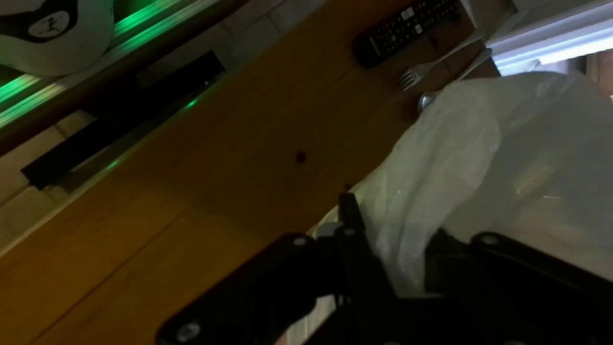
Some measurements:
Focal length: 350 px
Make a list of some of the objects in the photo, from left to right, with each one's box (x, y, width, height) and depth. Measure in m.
1. white mug: [0, 0, 114, 76], 0.331 m
2. black rectangular bar: [21, 52, 204, 138], 0.812 m
3. black remote control: [353, 0, 108, 68], 0.437 m
4. silver fork: [400, 30, 83, 61], 0.483 m
5. silver spoon: [418, 48, 74, 67], 0.482 m

